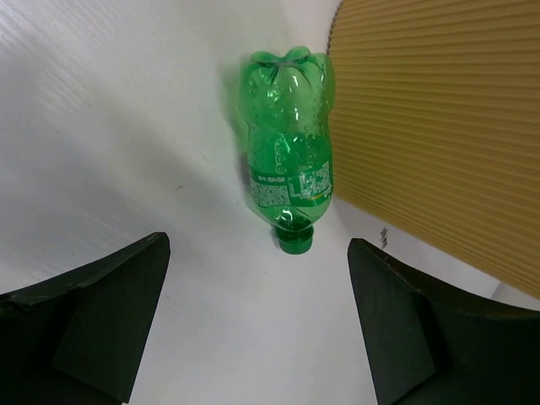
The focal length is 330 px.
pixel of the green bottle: (x=287, y=160)
